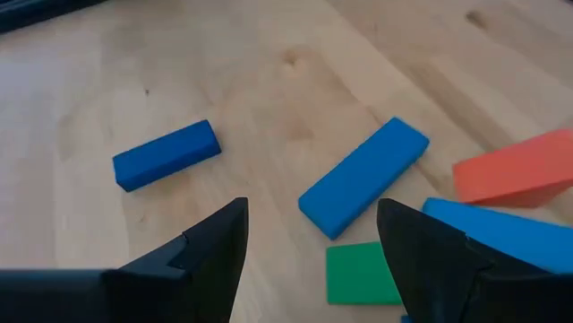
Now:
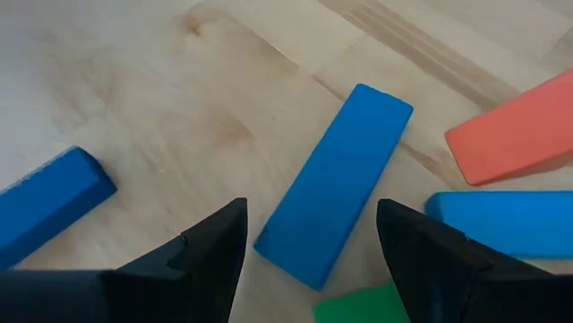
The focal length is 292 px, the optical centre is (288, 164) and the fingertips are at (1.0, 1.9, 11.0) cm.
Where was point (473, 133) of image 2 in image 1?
[472, 166]
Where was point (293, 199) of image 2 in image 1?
[329, 179]
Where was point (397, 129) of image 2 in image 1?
[413, 152]
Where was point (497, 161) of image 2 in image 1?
[483, 188]
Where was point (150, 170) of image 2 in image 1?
[244, 144]
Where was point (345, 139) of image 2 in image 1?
[373, 150]
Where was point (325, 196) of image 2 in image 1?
[350, 182]
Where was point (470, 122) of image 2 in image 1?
[472, 158]
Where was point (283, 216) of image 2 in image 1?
[320, 188]
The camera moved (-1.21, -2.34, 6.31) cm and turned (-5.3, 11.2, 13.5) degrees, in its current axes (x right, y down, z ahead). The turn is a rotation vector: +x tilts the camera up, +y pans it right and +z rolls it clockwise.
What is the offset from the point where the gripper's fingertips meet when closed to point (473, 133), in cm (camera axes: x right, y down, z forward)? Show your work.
Same point in image 1: (472, 166)
Lens distortion: small
Corrected for the turn = (472, 166) rotated by (5.3, -11.2, -13.5) degrees = (395, 107)
Parallax in x = 395 - 473 = -78 px
Pixels from centre = 395 - 288 = 107 px
Depth = (focal length * move right - pixels from centre * move ahead) / parallax = (292 * (-1.21) - 107 * 6.31) / (-78) = (-353.32 - 675.17) / (-78) = -1028.49 / (-78) = 13.2 cm
Right of the camera = (x - centre x) * depth / focal length = (473 - 288) * 13.2 / 292 = 8.4 cm
Down from the camera = (y - centre y) * depth / focal length = (133 - 164) * 13.2 / 292 = -1.4 cm
Offset = (right, down, depth) - fingertips = (8.4, -1.4, 13.2) - (1.0, 1.9, 11.0) = (7.4, -3.3, 2.2) cm
Would closing now pinch that exact spot? no
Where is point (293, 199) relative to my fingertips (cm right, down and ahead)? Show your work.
Same point in image 1: (329, 179)
Lens distortion: small
Corrected for the turn = (329, 179) rotated by (5.3, -11.2, -13.5) degrees = (271, 149)
Parallax in y = 149 - 199 = -50 px
Pixels from centre = 149 - 164 = -15 px
Depth = (focal length * move down - pixels from centre * move ahead) / parallax = (292 * (-2.34) - (-15) * 6.31) / (-50) = (-683.28 - (-94.65)) / (-50) = -588.63 / (-50) = 11.8 cm
Right of the camera = (x - centre x) * depth / focal length = (293 - 288) * 11.8 / 292 = 0.2 cm
Down from the camera = (y - centre y) * depth / focal length = (199 - 164) * 11.8 / 292 = 1.4 cm
Offset = (right, down, depth) - fingertips = (0.2, 1.4, 11.8) - (1.0, 1.9, 11.0) = (-0.8, -0.5, 0.8) cm
Would closing now pinch that exact spot? maybe
